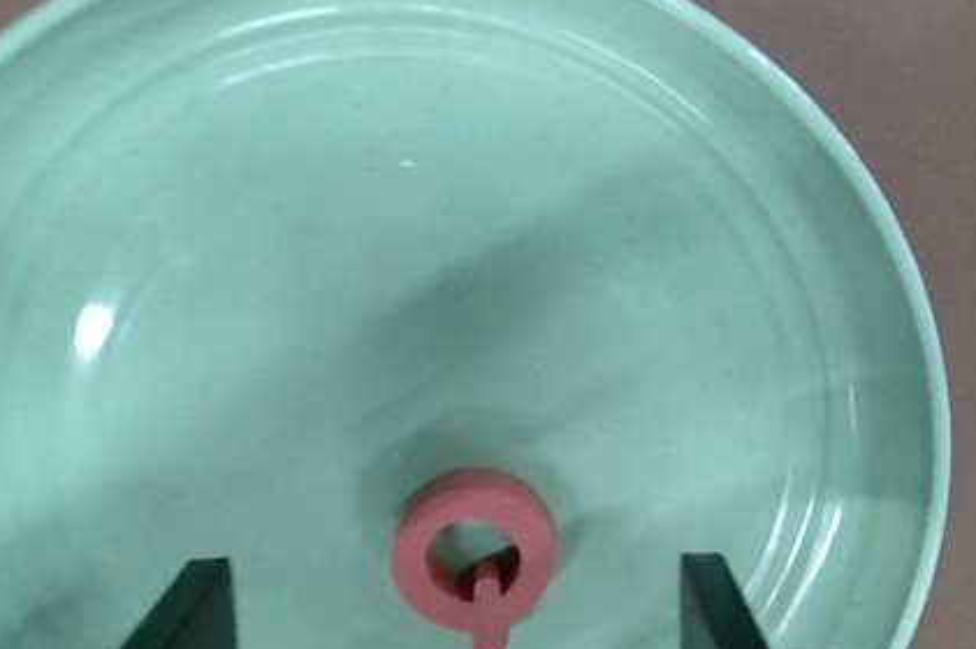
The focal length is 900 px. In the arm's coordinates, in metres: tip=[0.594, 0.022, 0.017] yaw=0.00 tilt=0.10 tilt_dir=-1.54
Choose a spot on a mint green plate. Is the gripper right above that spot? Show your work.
Mint green plate: pixel (321, 212)
Spot straight below the gripper: (460, 533)
Offset right in the picture ≈ -0.025 m
Offset up in the picture ≈ 0.066 m
Picture right, in the arm's axes = (cos(yaw), sin(yaw)) = (cos(0.00), sin(0.00)) = (1.000, 0.000)
Picture up, in the arm's axes = (-sin(yaw), cos(yaw)) = (0.000, 1.000)
Move = offset right × picture right + offset up × picture up = -0.025 × (1.000, 0.000) + 0.066 × (0.000, 1.000) = (-0.025, 0.066) m
Target = tip + move = (0.594, 0.022) + (-0.025, 0.066) = (0.569, 0.088) m
Length of the move = √((-0.025)² + 0.066²) = 0.071 m
Lined up (within 0.02 m)? 0.071 ≥ 0.02, so no
